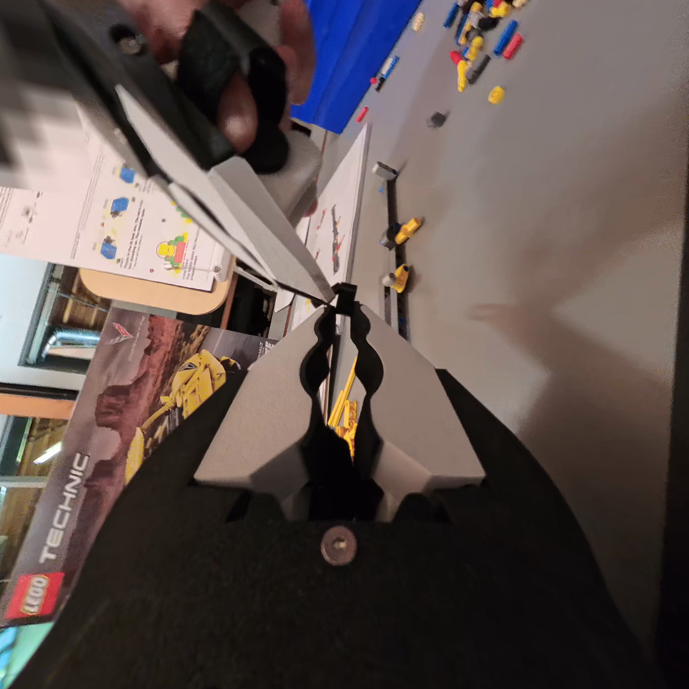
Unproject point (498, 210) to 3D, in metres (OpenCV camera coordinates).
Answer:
(0.083, -0.071, 0.154)

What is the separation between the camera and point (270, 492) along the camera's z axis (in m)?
0.065

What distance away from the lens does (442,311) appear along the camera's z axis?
0.178 metres

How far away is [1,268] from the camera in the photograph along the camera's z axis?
2.865m

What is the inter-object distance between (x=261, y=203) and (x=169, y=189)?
77mm

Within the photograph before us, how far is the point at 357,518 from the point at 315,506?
5.0 cm

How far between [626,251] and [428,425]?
0.097 metres

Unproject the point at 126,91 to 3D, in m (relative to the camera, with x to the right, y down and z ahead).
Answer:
(-0.072, -0.084, 0.096)

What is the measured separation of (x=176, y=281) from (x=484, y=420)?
1.697 ft

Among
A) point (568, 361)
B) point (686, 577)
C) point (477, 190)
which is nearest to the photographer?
point (686, 577)

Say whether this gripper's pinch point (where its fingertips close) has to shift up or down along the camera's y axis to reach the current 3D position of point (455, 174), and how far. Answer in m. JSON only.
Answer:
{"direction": "up", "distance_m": 0.099}

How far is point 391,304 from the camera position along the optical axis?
0.715ft

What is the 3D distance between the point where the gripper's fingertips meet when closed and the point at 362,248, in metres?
0.174

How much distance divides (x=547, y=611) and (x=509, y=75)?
0.239 m

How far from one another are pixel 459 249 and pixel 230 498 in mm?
173

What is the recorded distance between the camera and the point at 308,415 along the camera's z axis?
7.9 cm

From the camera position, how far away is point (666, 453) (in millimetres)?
83

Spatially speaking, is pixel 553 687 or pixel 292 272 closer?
pixel 553 687

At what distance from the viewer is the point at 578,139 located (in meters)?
0.124

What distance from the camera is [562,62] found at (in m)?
0.138

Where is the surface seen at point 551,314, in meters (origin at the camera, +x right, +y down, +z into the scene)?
(0.085, -0.012, 0.119)

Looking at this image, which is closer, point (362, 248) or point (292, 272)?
point (292, 272)

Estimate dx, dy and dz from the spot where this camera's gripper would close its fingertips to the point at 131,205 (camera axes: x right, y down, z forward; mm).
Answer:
(-352, -215, 325)

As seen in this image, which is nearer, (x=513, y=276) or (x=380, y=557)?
(x=380, y=557)

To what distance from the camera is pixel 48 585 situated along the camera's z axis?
0.329m

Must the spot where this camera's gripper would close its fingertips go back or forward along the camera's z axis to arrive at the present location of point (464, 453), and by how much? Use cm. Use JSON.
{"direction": "back", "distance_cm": 8.3}

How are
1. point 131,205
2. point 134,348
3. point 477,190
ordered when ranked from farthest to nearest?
1. point 131,205
2. point 134,348
3. point 477,190
